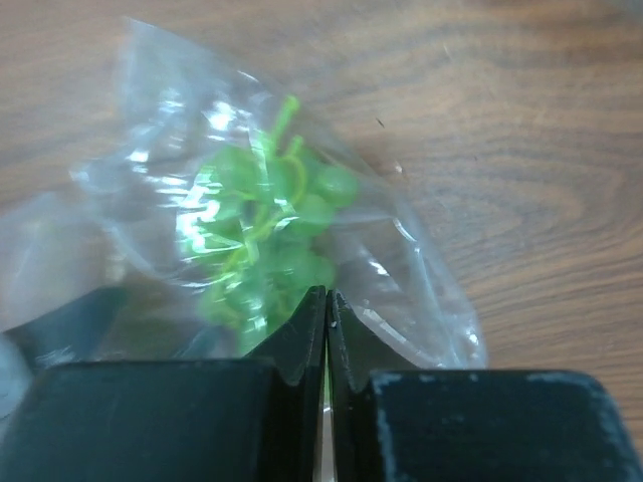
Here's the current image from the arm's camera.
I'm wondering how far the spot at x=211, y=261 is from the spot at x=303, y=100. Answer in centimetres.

8.9 centimetres.

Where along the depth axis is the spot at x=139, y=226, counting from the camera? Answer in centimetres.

20.2 centimetres.

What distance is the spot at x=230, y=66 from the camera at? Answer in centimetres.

17.7 centimetres.

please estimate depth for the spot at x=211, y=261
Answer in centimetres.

19.6 centimetres.

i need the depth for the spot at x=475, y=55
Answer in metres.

0.170 metres.

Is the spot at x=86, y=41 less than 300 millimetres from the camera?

Yes.

